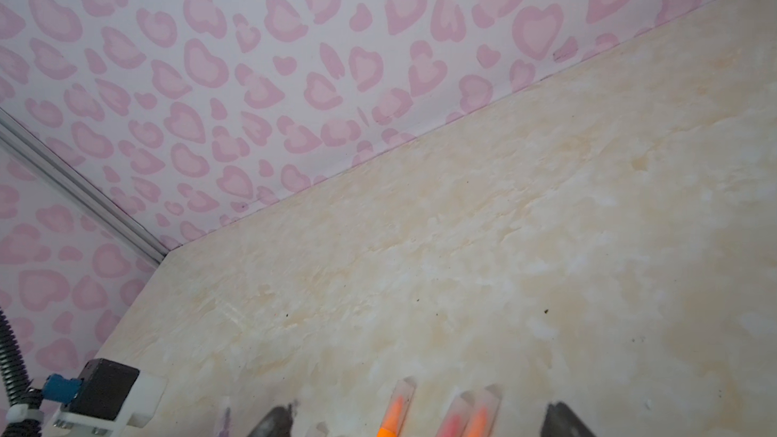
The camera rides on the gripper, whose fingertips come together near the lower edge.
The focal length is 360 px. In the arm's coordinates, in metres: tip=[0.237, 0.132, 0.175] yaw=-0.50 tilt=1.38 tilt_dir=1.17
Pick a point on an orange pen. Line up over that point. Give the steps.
Orange pen: pixel (405, 385)
Going straight down, the gripper lands: below the image
Offset right in the image ≈ -0.094 m
Offset up in the image ≈ 0.112 m
Image right, in the arm's axes = (cos(yaw), sin(yaw)) = (cos(-0.50), sin(-0.50)) = (0.878, -0.479)
Image up, in the arm's axes = (-sin(yaw), cos(yaw)) = (0.479, 0.878)
Move = offset right × image right + offset up × image up = -0.094 × (0.878, -0.479) + 0.112 × (0.479, 0.878) = (-0.029, 0.143) m
Goal = tip + move = (0.237, 0.132) + (-0.029, 0.143) = (0.208, 0.275) m
Length of the move = √((-0.029)² + 0.143²) = 0.146 m
Lined up already (within 0.02 m)? 0.146 ≥ 0.02, so no
